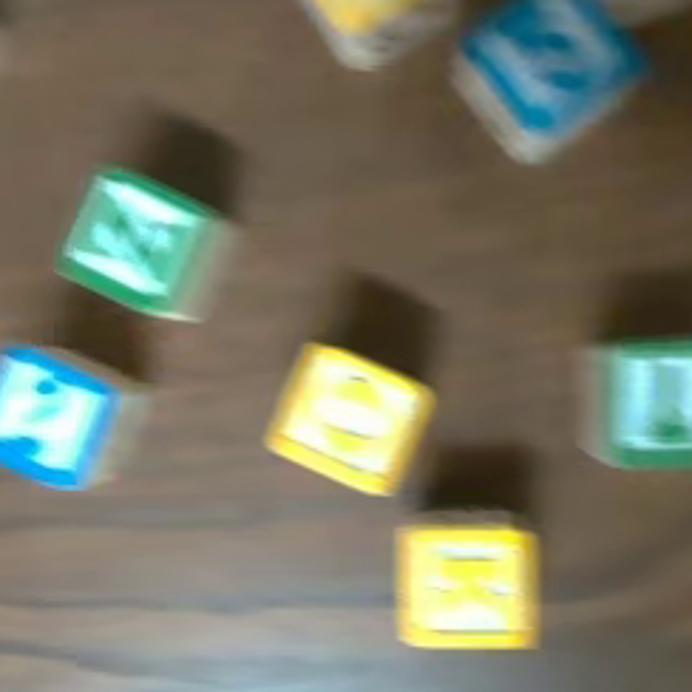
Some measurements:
Looking at this image, is the yellow-topped cube at (353, 415) placed to the right or the left of the green-lettered cube at (151, 239)? Answer: Right
The yellow-topped cube at (353, 415) is fixed in place; which horizontal direction should the yellow cube at (466, 560) be shifted to reach it? Answer: Left
In this gripper camera view, is the yellow-topped cube at (353, 415) narrow enough to fit between fingers that open to 3 inches? Answer: Yes
Is the yellow cube at (466, 560) narrower than 0.7 inches or not? Answer: No
Where is the yellow-topped cube at (353, 415) vertically in the frame compared to the green-lettered cube at (151, 239), up or down? Answer: Down
